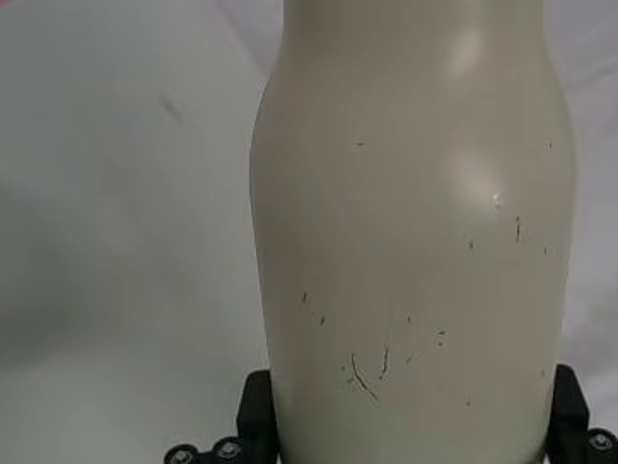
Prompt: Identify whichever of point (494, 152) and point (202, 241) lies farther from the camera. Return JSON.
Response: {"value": "point (202, 241)"}

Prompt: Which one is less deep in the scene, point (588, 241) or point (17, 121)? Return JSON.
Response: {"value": "point (17, 121)"}

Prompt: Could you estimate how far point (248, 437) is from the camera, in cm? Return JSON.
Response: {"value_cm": 16.2}

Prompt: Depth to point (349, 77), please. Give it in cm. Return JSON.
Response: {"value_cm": 11.4}

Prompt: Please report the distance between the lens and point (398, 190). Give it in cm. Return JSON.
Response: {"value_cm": 11.6}

